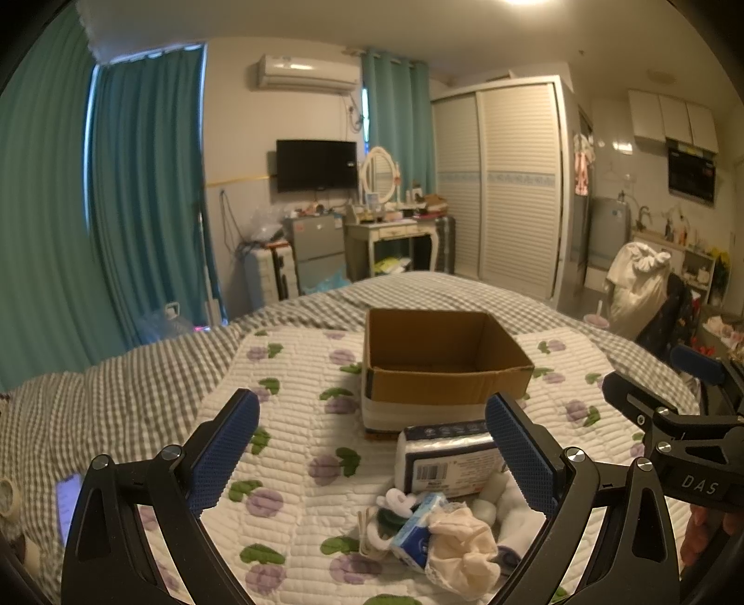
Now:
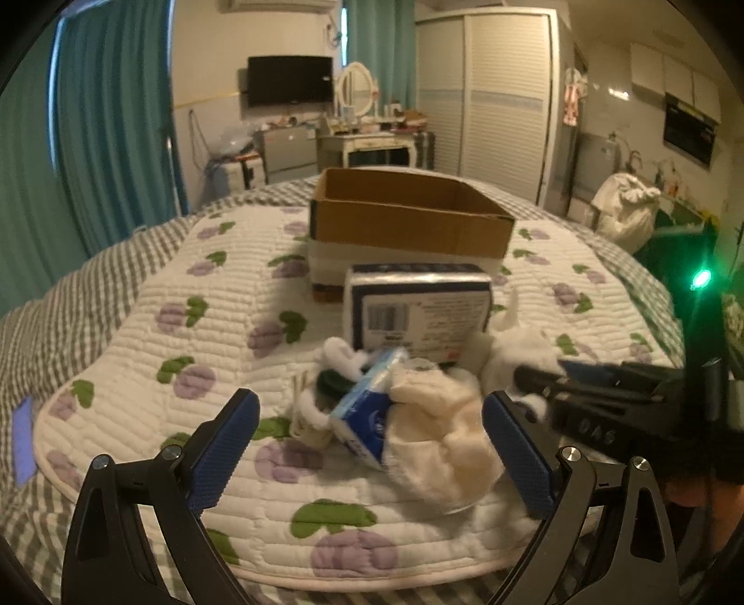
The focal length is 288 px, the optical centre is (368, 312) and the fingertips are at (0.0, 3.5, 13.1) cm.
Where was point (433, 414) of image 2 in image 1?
[458, 539]
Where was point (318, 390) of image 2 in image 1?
[378, 522]
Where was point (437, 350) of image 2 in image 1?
[466, 487]
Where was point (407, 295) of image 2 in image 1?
[446, 457]
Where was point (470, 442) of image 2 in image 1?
[478, 559]
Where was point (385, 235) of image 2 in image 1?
[427, 396]
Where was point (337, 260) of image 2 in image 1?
[387, 414]
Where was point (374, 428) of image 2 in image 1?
[421, 549]
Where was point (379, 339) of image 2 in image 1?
[424, 484]
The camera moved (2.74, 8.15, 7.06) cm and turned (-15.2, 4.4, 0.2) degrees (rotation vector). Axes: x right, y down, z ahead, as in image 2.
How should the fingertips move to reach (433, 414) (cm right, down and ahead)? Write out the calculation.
In image 1: (458, 539)
Lens distortion: too large to triangulate
Depth by eye ≈ 16.1 cm
Right of the camera ≈ 3.9 cm
Down from the camera ≈ 6.0 cm
Offset = (right, down, depth) − fingertips = (3.9, 6.0, 16.1) − (0.0, 3.5, 13.1) = (3.9, 2.5, 3.0) cm
Is that point where the fingertips would close? no
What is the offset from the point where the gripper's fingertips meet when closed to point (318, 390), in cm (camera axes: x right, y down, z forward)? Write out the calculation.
In image 1: (378, 522)
Lens distortion: too large to triangulate
Depth by eye ≈ 19.6 cm
Right of the camera = (x − centre x) × depth ÷ focal length = (318 − 368) × 19.6 ÷ 288 = -3.4 cm
Down from the camera = (y − centre y) × depth ÷ focal length = (390 − 312) × 19.6 ÷ 288 = 5.3 cm
Offset = (right, down, depth) − fingertips = (-3.4, 5.3, 19.6) − (0.0, 3.5, 13.1) = (-3.4, 1.8, 6.5) cm
Is that point where the fingertips would close? no
